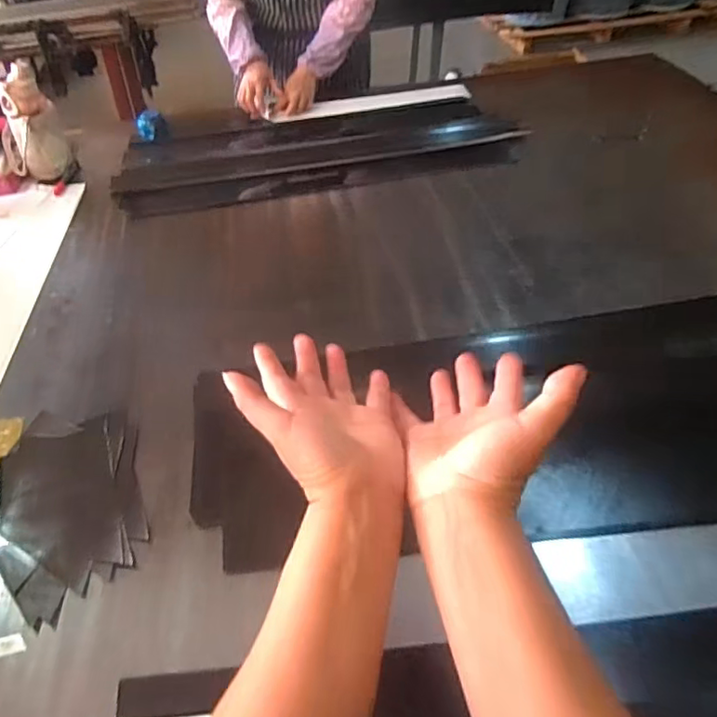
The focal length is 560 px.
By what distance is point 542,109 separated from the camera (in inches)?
48.19

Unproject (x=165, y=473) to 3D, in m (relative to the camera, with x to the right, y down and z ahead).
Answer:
(-0.247, 0.145, 0.705)

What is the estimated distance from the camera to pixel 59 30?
69.44 inches

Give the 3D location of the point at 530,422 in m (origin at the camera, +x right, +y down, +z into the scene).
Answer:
(0.097, 0.035, 0.357)

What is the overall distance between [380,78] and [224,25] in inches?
53.15

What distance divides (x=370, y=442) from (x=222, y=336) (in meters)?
0.539

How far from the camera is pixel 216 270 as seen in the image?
948 mm

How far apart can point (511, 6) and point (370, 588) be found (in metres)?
2.105

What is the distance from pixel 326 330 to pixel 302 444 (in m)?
0.519

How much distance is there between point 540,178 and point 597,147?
0.140m

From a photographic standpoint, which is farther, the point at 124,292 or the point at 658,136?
the point at 658,136

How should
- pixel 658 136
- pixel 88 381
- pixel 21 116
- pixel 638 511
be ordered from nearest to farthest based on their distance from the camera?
pixel 638 511 → pixel 88 381 → pixel 21 116 → pixel 658 136

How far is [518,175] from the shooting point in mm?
1158

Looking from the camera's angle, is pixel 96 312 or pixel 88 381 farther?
pixel 96 312

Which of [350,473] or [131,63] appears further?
[131,63]

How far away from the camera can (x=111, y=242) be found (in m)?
1.024

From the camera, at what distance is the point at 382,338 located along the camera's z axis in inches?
33.83

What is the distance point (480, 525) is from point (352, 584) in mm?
79

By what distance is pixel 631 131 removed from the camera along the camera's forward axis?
3.876ft

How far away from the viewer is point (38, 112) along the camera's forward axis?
1.070 m

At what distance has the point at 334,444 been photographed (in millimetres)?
367

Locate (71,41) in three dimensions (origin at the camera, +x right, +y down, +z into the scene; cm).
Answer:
(-107.4, -119.0, 182.3)

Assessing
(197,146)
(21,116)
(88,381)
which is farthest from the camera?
(197,146)
